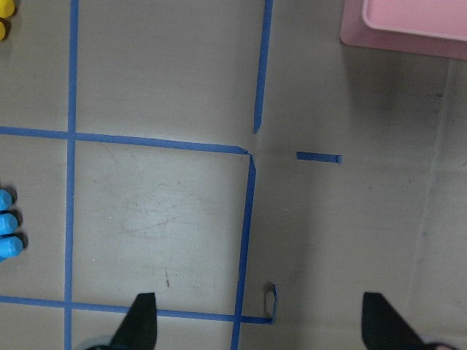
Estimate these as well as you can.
side shift to align with the light-blue block at (9,222):
30.7 centimeters to the left
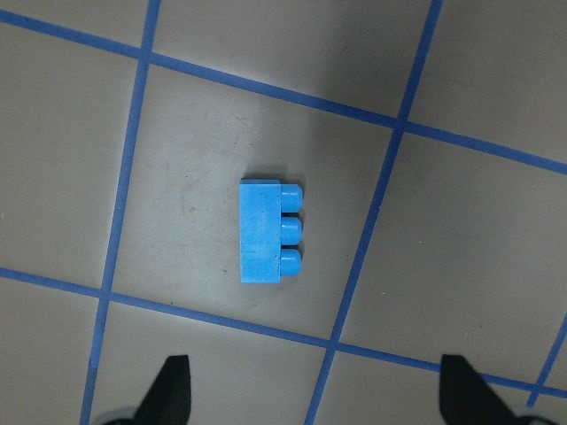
side shift to align with the light-blue block at (267,199):
3.1 centimeters to the left
